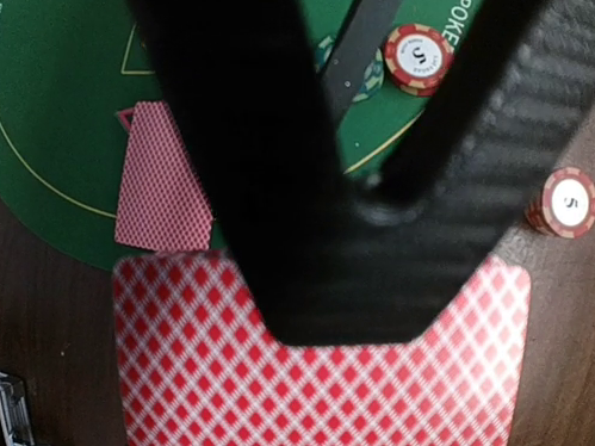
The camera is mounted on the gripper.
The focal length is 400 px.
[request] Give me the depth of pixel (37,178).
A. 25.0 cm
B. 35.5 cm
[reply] A. 25.0 cm
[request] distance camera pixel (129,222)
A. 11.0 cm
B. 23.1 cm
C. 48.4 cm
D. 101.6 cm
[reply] B. 23.1 cm
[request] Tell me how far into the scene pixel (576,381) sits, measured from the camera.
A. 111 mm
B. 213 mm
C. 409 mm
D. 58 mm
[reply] B. 213 mm
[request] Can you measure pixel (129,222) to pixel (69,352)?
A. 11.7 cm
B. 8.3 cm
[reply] A. 11.7 cm
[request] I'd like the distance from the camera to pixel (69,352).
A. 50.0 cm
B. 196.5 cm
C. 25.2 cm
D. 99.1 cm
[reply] C. 25.2 cm
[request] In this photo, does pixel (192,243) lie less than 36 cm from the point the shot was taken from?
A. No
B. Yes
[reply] B. Yes
